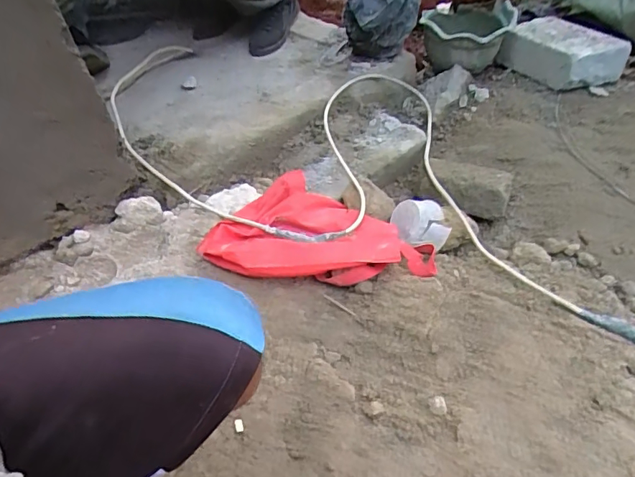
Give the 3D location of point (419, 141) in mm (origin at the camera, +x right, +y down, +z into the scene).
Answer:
(240, -227, 1164)

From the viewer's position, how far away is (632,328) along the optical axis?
0.776m

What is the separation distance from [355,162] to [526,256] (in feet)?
1.383

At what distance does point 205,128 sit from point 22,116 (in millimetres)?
501

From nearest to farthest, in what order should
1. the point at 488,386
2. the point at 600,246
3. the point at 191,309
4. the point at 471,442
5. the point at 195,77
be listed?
the point at 191,309 < the point at 471,442 < the point at 488,386 < the point at 600,246 < the point at 195,77

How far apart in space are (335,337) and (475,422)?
243 mm

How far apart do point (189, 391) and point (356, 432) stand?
40.1 cm

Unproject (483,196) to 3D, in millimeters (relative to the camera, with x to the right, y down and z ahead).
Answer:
(333, -84, 996)

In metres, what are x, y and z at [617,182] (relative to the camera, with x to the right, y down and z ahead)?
(0.630, -0.117, 1.041)

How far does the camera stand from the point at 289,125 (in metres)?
1.180

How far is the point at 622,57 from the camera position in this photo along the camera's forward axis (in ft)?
4.030

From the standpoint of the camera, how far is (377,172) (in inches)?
44.92

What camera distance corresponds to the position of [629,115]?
3.774ft

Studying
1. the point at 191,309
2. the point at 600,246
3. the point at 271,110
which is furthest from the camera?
the point at 271,110

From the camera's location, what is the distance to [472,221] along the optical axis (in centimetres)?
101.8

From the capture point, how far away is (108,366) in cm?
33.7

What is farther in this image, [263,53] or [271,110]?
[263,53]

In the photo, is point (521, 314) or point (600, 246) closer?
point (521, 314)

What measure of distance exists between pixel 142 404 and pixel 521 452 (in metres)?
0.525

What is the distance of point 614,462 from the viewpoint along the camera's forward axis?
2.082 ft

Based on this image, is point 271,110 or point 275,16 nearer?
point 271,110

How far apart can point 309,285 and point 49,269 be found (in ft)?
1.581

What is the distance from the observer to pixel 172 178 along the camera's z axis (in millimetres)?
1044
